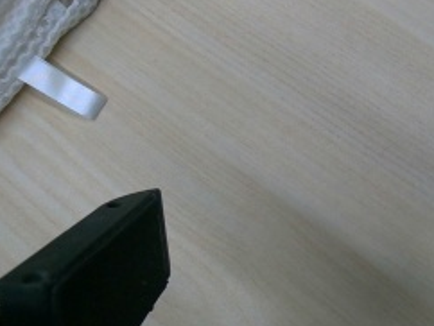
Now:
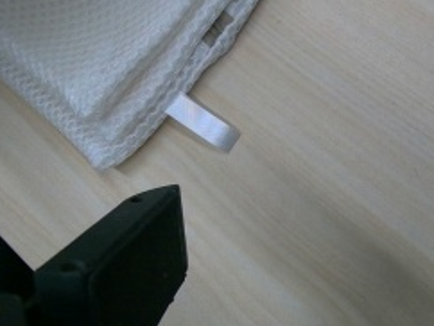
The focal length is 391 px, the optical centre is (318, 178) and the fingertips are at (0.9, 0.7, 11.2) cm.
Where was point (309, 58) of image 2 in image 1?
[177, 17]
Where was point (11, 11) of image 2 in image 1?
out of view
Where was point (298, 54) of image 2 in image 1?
[166, 13]
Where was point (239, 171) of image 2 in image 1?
[106, 138]
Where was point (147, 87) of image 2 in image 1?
out of view
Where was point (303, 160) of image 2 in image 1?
[174, 123]
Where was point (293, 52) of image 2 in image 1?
[161, 12]
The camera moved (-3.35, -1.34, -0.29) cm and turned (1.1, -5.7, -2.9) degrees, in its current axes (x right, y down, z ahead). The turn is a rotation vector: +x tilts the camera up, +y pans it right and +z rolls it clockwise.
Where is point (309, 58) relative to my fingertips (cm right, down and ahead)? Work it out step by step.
In image 1: (177, 17)
Lens distortion: small
Without the rotation = (177, 17) rotated by (-1.1, 5.7, 2.9) degrees = (228, 25)
Parallax in x = 228 - 309 = -81 px
Pixels from centre = 228 - 318 = -90 px
Depth = (focal length * move right - pixels from centre * move ahead) / parallax = (391 * (-3.35) - (-90) * (-0.29)) / (-81) = (-1309.85 - 26.1) / (-81) = -1335.95 / (-81) = 16.5 cm
Right of the camera = (x - centre x) * depth / focal length = (309 - 318) * 16.5 / 391 = -0.4 cm
Down from the camera = (y - centre y) * depth / focal length = (58 - 178) * 16.5 / 391 = -5.1 cm
From the fingertips = (right, down, depth) - fingertips = (-0.4, -5.1, 16.5) - (0.9, 0.7, 11.2) = (-1.3, -5.8, 5.3) cm
Is that point where the fingertips would close? no
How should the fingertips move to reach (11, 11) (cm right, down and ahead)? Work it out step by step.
In image 1: out of view, so can't triangulate
Estimated depth: about 18.4 cm
Right of the camera: about -14.6 cm
Down from the camera: about -8.0 cm
From the fingertips = (right, down, depth) - fingertips = (-14.6, -8.0, 18.4) - (0.9, 0.7, 11.2) = (-15.5, -8.7, 7.2) cm
Is that point where the fingertips would close? no
